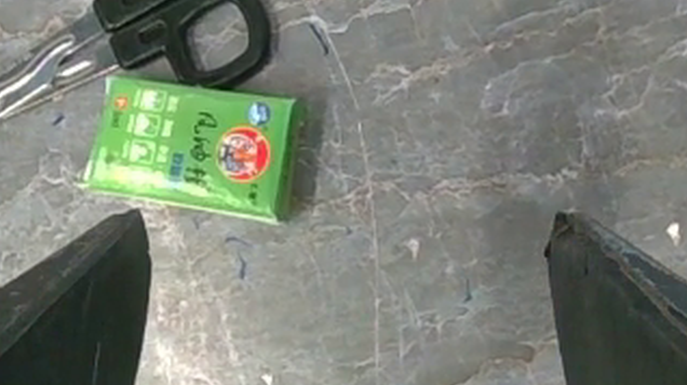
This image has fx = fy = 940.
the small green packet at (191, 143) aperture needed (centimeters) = 3
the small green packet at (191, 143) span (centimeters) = 6
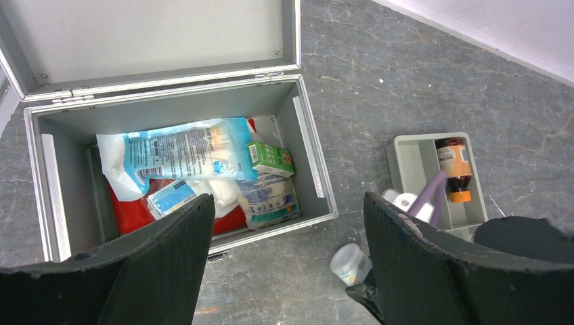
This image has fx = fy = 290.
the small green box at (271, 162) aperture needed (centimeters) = 3
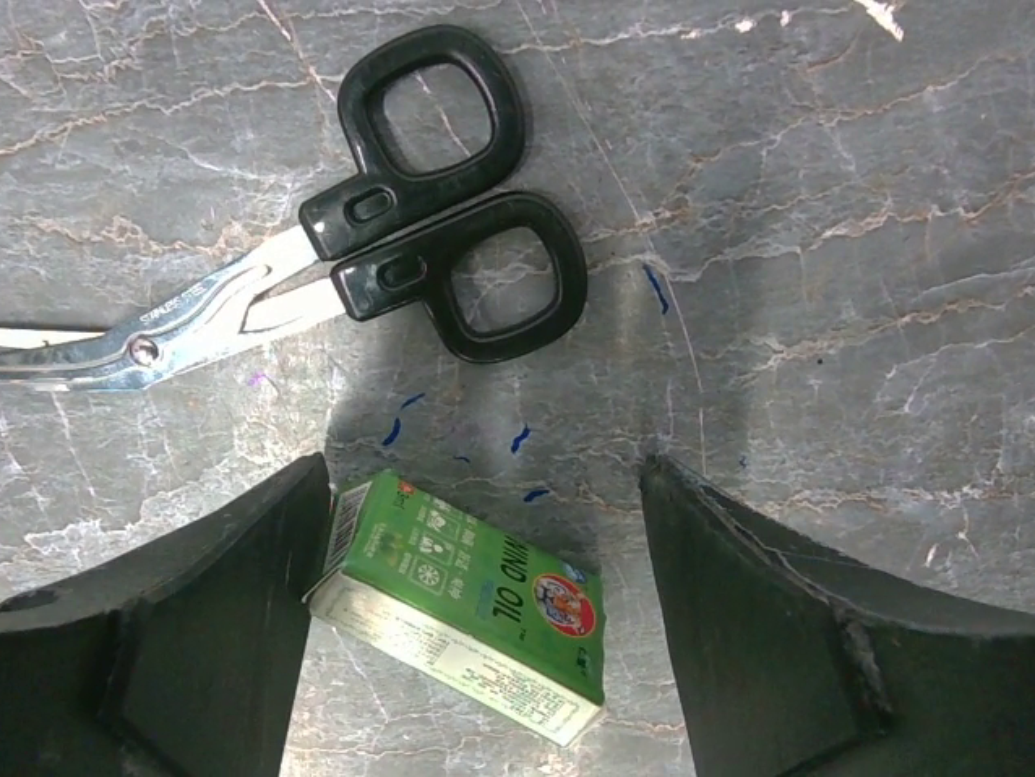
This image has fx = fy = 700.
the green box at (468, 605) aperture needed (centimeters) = 3
